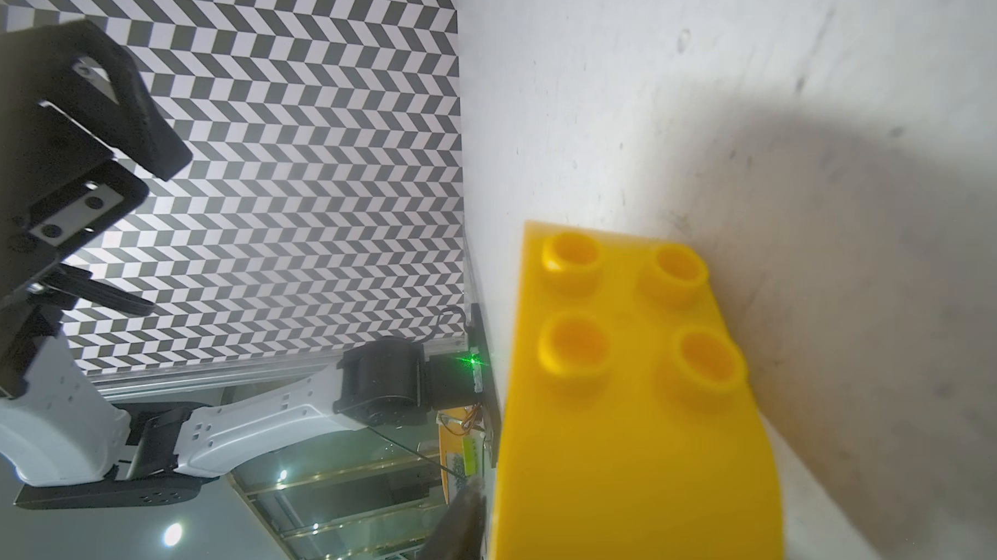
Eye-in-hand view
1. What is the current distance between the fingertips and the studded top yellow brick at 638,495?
5.5 centimeters
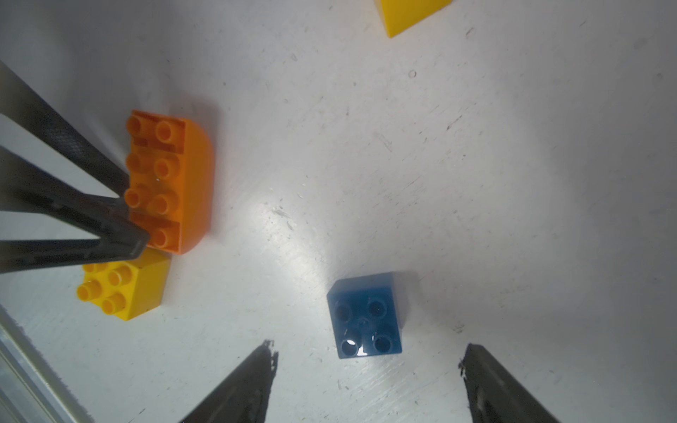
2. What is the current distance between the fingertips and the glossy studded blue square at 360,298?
2.2 centimeters
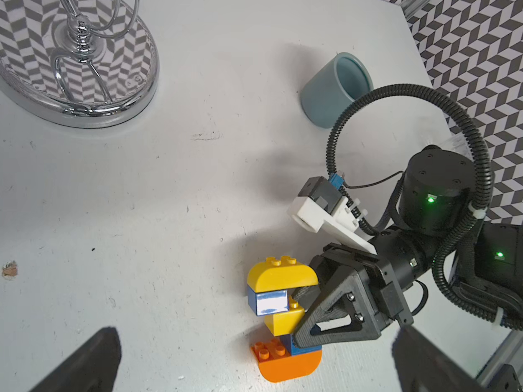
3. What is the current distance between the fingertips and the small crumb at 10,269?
21.4 centimeters
